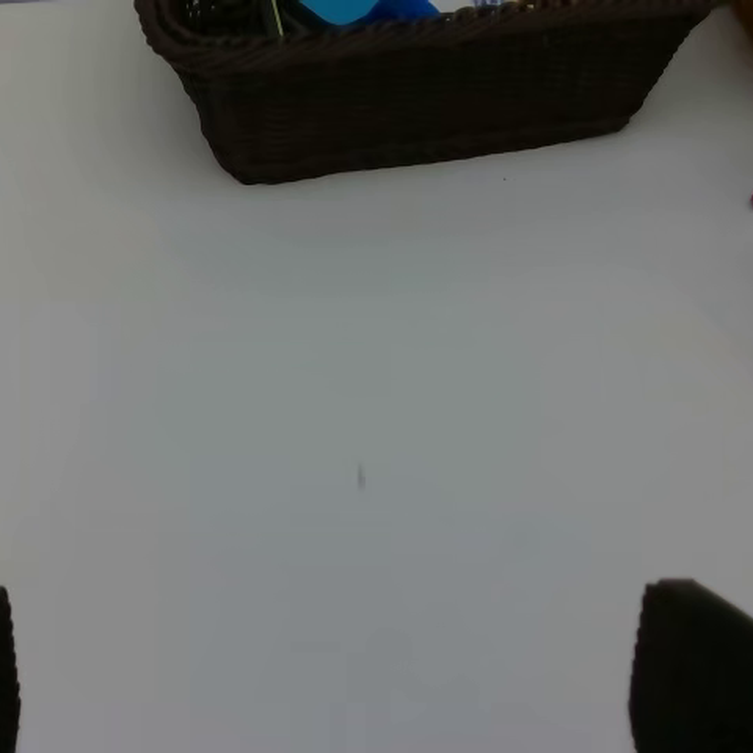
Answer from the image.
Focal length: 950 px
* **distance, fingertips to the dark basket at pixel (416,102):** 0.413 m
